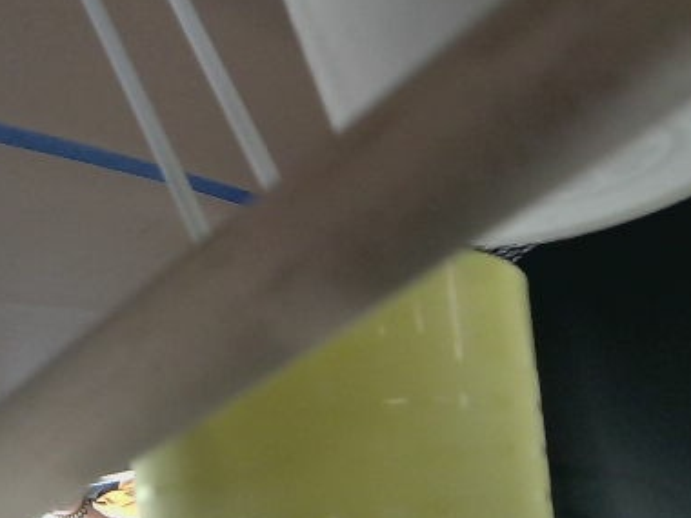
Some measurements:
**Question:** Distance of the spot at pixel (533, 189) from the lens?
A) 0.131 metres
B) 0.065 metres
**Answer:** B

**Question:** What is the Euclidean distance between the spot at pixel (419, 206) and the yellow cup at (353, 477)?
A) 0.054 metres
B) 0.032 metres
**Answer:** A

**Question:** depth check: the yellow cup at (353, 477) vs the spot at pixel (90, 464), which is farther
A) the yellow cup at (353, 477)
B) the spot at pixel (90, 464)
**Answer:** A

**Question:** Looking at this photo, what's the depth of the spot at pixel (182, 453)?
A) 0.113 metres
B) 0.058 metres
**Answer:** A

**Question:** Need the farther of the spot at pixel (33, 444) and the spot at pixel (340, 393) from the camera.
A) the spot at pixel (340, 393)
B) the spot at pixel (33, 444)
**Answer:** A

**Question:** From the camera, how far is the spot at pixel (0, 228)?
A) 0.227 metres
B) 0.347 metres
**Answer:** B

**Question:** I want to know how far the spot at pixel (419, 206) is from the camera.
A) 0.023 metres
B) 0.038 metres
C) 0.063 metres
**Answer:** C

